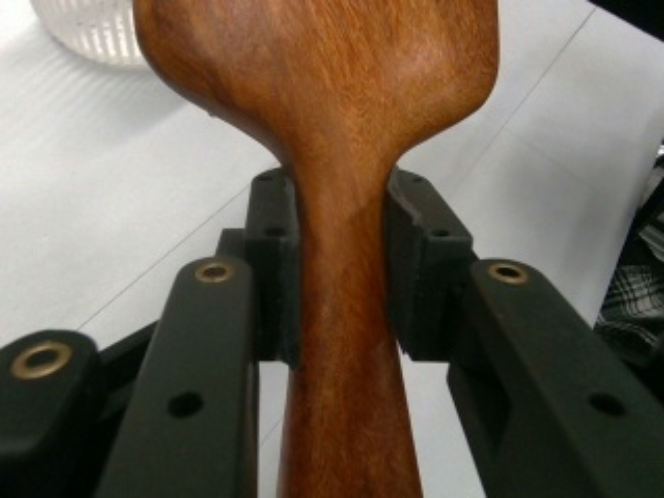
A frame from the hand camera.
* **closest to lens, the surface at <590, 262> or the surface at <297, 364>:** The surface at <297, 364>.
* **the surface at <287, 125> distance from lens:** 0.104 m.
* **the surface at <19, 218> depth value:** 0.207 m.
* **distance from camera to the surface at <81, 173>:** 0.227 m.
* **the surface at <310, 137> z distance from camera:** 0.104 m.
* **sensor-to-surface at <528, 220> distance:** 0.289 m.
